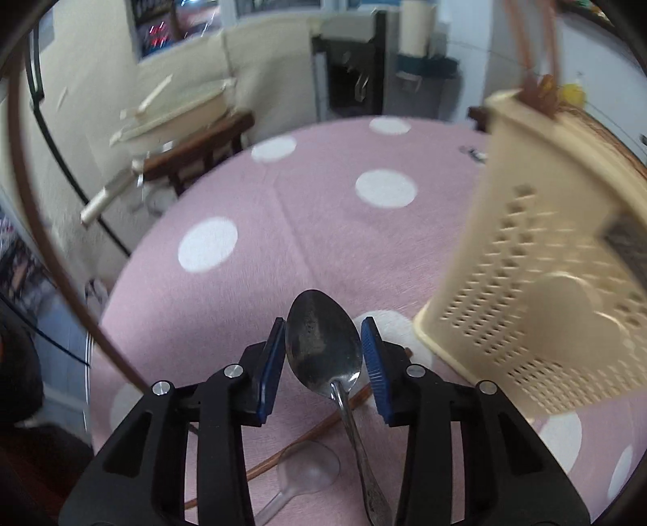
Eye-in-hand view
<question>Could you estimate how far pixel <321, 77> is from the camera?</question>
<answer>76.0 cm</answer>
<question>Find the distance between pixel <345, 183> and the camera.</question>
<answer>27.5 cm</answer>
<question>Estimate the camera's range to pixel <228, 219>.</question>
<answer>25.4 cm</answer>
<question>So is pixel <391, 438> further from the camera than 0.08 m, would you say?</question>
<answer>Yes</answer>
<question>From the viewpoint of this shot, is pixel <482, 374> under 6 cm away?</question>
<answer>No</answer>
